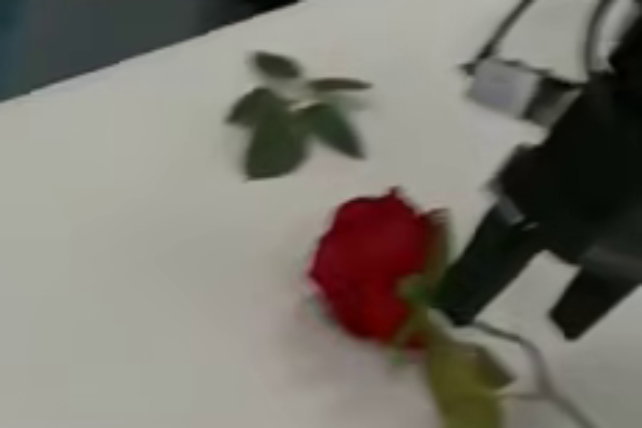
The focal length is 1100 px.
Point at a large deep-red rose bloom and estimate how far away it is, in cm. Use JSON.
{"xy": [362, 262], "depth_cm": 57.1}
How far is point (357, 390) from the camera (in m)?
0.575
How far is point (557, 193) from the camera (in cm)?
48.5
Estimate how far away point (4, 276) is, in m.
0.566
